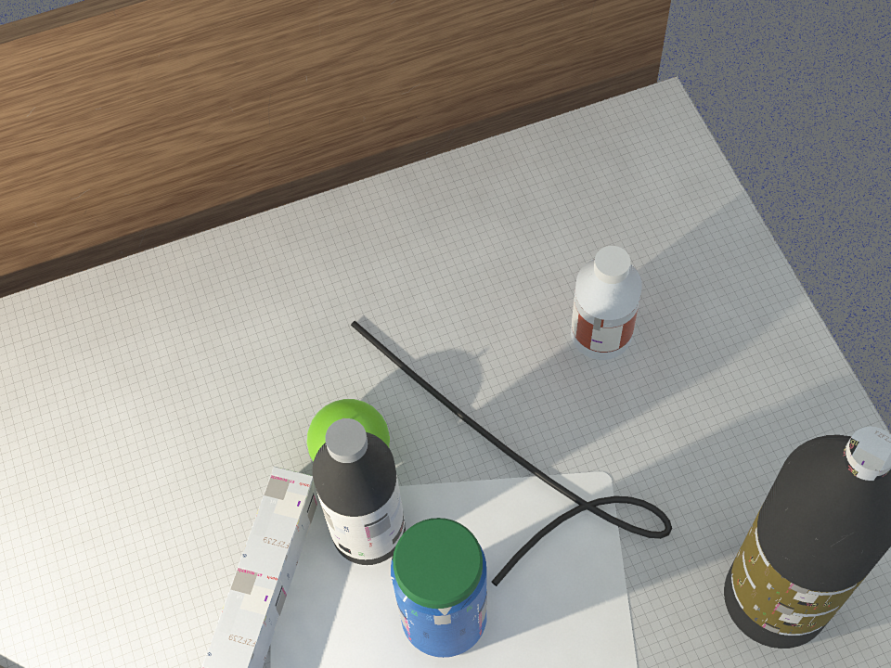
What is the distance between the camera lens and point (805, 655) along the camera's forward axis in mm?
1057

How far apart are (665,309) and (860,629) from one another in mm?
333

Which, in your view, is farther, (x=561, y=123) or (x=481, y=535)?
(x=561, y=123)

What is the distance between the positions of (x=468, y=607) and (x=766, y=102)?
1.72 metres

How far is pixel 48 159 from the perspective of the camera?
1183 mm

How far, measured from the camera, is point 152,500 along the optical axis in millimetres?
1139

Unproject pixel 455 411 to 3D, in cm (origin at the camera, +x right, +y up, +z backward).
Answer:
(0.9, -6.9, -116.3)

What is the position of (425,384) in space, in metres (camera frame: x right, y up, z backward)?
(-0.018, -0.046, -1.176)

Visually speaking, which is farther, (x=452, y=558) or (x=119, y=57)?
(x=119, y=57)

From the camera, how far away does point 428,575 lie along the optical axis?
945mm

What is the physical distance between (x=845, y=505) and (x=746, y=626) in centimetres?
25.3

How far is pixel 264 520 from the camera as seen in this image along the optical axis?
42.38 inches

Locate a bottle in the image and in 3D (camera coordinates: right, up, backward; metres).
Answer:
(605, 304), at (0.137, 0.025, -1.109)

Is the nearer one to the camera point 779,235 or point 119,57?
point 119,57

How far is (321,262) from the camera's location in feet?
4.10

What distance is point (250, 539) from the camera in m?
1.07

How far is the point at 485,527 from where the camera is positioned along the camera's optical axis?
111.6 centimetres

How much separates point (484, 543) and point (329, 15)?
486mm
